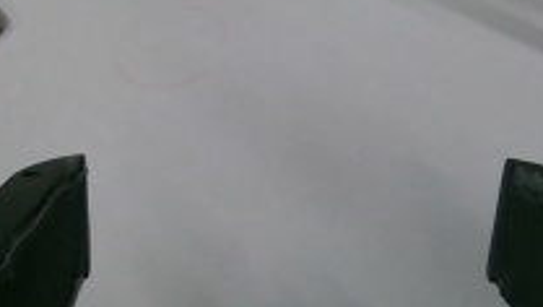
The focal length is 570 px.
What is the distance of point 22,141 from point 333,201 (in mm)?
99

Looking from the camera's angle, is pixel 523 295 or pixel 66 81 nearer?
pixel 523 295

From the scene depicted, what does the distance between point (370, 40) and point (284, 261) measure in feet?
0.267

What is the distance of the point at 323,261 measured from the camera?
5.66 inches

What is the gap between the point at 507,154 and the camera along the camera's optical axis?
0.157 meters

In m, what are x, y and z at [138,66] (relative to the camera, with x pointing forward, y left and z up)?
(0.188, 0.045, 0.029)

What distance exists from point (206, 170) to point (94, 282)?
0.043 meters

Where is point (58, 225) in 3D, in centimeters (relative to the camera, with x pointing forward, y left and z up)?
(7.8, 3.0, -1.0)

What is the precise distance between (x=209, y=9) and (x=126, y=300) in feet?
0.354

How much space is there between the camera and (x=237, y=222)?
15.2cm

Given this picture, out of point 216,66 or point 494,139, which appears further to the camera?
point 216,66

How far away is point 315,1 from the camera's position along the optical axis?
198 mm

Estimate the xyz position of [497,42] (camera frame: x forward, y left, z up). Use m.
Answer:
(0.180, -0.070, 0.034)

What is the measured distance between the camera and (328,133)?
6.52 inches

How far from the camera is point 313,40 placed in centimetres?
18.7

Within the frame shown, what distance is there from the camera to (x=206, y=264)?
14.6cm

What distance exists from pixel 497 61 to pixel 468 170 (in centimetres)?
4.1

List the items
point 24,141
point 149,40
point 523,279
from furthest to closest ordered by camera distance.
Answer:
point 149,40
point 24,141
point 523,279

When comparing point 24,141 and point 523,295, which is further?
point 24,141

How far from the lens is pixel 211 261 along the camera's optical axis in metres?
0.146

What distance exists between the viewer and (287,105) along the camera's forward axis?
0.173m

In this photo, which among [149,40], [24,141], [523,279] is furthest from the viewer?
[149,40]

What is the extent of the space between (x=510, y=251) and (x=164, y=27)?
141mm
